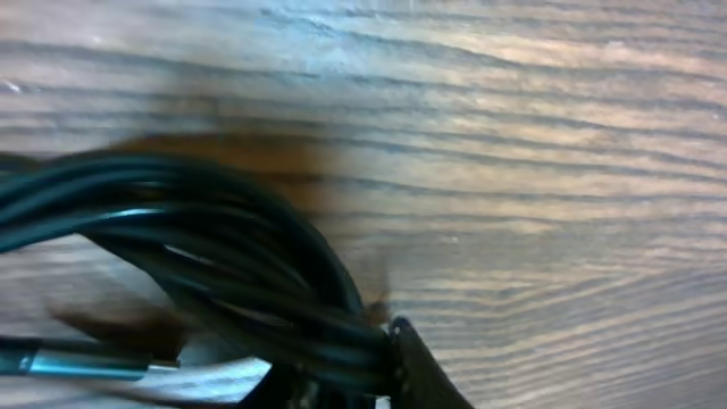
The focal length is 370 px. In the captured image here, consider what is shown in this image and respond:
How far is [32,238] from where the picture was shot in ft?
0.247

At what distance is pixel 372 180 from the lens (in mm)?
96

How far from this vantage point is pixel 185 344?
0.298ft

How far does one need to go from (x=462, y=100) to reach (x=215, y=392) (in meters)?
0.101

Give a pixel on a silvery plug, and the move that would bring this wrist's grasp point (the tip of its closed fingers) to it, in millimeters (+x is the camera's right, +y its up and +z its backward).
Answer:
(92, 364), offset (-61, -3, 12)

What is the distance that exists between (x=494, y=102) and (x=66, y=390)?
0.422 feet

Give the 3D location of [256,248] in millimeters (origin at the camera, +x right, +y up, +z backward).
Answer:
(-25, -10, -85)

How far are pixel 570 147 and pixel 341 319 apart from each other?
0.084 metres

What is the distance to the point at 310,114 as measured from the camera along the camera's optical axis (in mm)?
89

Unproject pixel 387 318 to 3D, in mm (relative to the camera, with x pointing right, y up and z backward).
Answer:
(7, -32, -105)

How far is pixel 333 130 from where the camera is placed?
9.1cm

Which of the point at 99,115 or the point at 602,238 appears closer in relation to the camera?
the point at 99,115

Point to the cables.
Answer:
[227,261]

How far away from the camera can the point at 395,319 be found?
0.105 metres

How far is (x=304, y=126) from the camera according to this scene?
8.9 centimetres

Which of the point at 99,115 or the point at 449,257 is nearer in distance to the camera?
the point at 99,115

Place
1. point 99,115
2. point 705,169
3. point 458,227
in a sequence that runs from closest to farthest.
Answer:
point 99,115
point 458,227
point 705,169

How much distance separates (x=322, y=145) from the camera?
0.091m

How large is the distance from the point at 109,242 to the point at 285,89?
5.1cm
